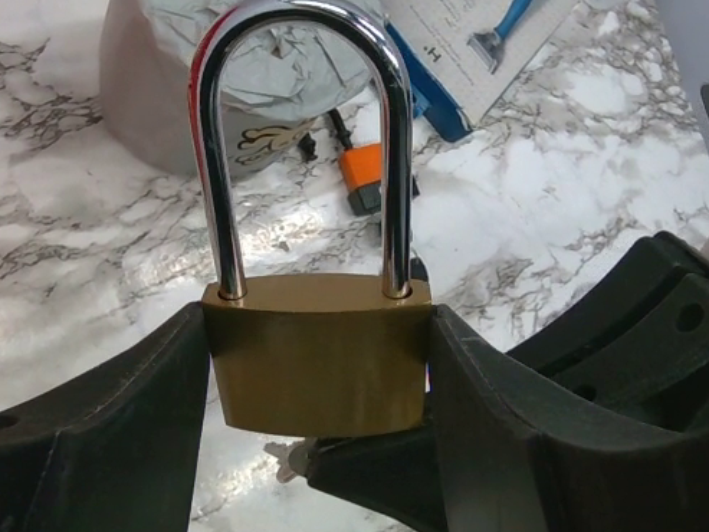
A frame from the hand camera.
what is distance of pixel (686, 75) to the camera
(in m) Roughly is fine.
0.61

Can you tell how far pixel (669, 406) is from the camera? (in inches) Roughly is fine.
6

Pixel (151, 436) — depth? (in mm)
98

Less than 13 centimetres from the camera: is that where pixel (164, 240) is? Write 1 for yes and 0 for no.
0

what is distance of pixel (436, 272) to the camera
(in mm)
402

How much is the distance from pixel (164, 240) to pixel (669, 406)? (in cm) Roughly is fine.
26

